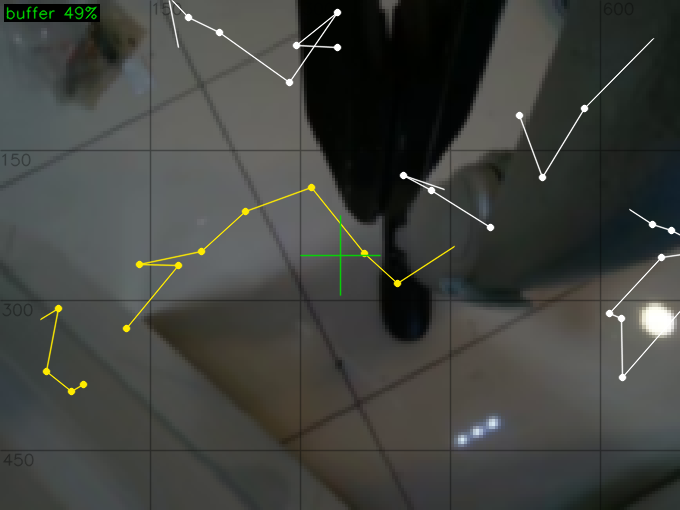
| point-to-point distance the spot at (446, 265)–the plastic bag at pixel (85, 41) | 66.3 cm |
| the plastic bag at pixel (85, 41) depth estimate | 64.2 cm |
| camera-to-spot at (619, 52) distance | 11.5 cm |
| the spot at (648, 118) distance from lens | 11.3 cm |
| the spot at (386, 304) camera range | 60.7 cm |
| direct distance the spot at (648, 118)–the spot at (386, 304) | 50.6 cm |
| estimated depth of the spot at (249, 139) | 66.3 cm |
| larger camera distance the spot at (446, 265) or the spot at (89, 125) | the spot at (89, 125) |
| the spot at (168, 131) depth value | 65.9 cm |
